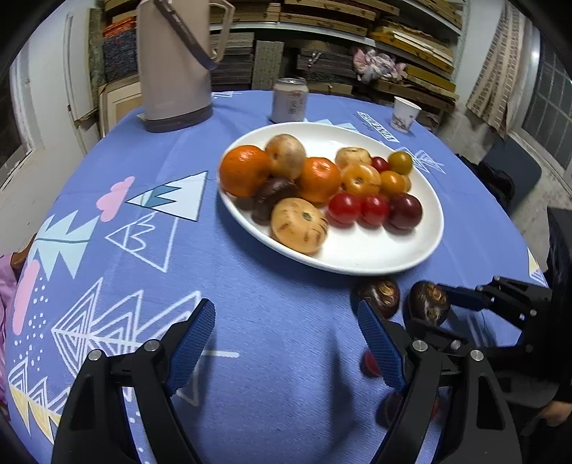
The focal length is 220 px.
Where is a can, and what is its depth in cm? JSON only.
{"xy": [290, 92], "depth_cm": 31.7}
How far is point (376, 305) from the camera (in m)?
0.147
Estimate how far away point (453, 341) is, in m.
0.108
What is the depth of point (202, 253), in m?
0.184
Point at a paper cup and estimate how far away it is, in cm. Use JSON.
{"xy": [406, 111], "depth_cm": 41.2}
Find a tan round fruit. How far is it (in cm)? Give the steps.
Pixel: (299, 224)
Endpoints: (272, 210), (324, 239)
Size in pixels = sqrt((324 - 272)^2 + (239 - 210)^2) = 60 px
Real size: about 4.5 cm
Depth = focal length * real size / size in pixels = 220 * 4.5 / 60 = 16.5 cm
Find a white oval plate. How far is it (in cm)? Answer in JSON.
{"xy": [356, 250], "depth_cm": 19.4}
